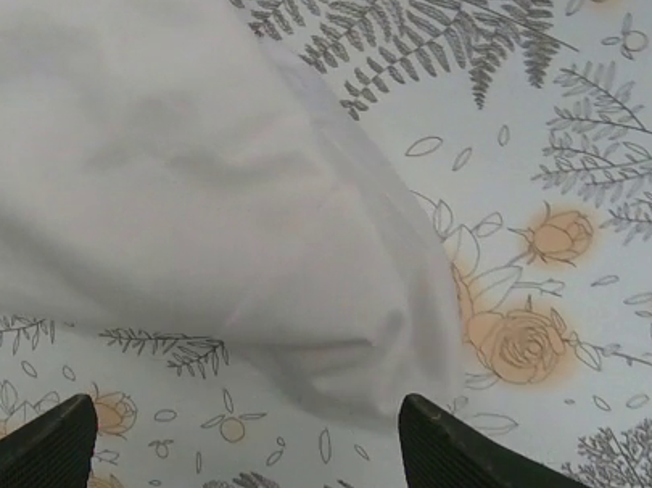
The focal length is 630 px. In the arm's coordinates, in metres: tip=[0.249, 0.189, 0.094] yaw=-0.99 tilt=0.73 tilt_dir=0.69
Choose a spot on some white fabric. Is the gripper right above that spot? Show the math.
White fabric: at (49, 111)
Where the gripper would land: (269, 351)
Gap right in the picture ≈ -0.060 m
Gap up in the picture ≈ 0.075 m
Picture right, in the arm's axes = (cos(yaw), sin(yaw)) = (cos(-0.99), sin(-0.99)) = (0.549, -0.836)
Picture up, in the arm's axes = (-sin(yaw), cos(yaw)) = (0.836, 0.549)
Move = gap right × picture right + gap up × picture up = -0.060 × (0.549, -0.836) + 0.075 × (0.836, 0.549) = (0.030, 0.091) m
New position = tip + move = (0.249, 0.189) + (0.030, 0.091) = (0.279, 0.280) m
Length of the move = √(0.030² + 0.091²) = 0.096 m
Lined up (within 0.02 m)? 0.096 ≥ 0.02, so no
